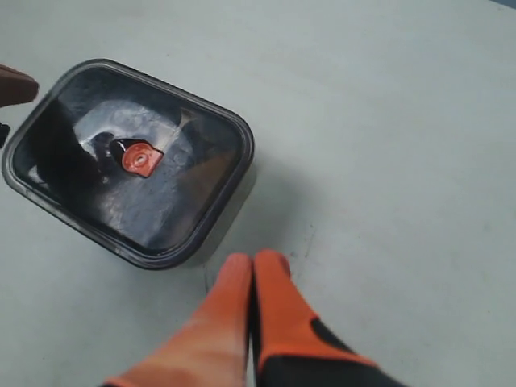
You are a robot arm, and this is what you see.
how wide would u say the lid is
A. 235 mm
B. 154 mm
B. 154 mm
So how far away from us is the lid in this picture?
A. 356 mm
B. 182 mm
C. 499 mm
D. 255 mm
A. 356 mm
